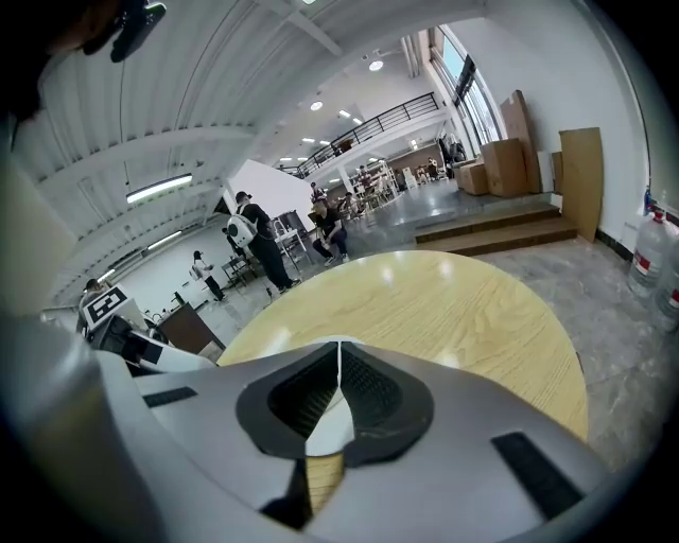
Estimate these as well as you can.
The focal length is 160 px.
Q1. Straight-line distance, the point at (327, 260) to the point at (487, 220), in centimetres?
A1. Around 232.1 cm.

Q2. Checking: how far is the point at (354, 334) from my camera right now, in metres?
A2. Roughly 0.220 m.

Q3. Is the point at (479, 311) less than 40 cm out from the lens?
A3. Yes.

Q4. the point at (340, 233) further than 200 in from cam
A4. No.

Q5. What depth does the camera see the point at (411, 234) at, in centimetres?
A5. 203.1 cm from the camera.

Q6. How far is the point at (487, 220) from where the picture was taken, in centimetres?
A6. It's about 131.2 cm away.

